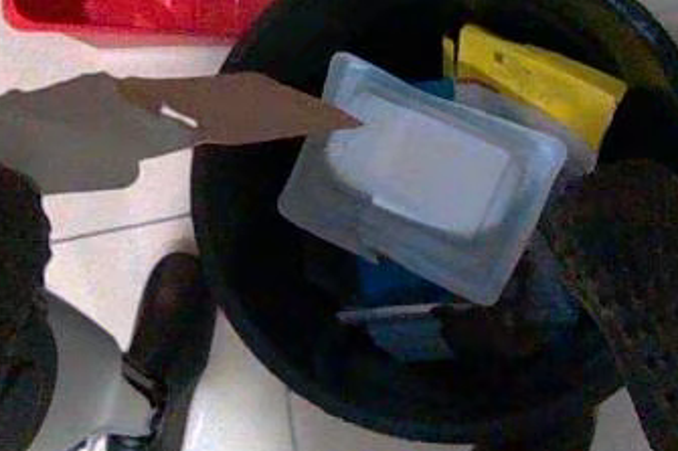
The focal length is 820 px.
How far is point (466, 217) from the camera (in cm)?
50.5
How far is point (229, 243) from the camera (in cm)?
47.6
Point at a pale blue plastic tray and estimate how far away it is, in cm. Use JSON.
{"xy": [424, 176], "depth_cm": 51.2}
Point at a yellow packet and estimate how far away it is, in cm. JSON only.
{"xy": [543, 85], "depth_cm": 49.9}
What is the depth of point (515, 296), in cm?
52.8
